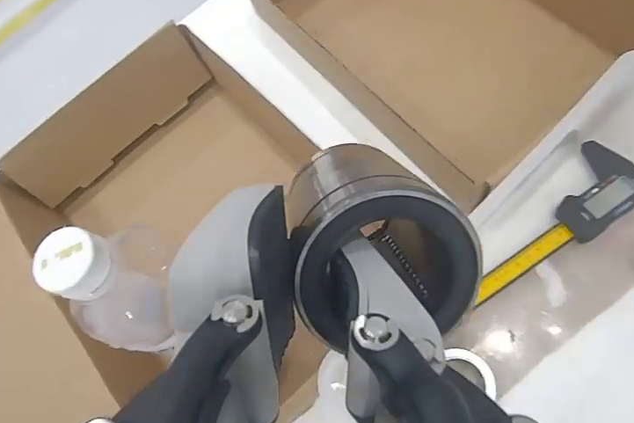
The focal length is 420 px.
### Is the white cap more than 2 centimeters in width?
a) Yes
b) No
a) Yes

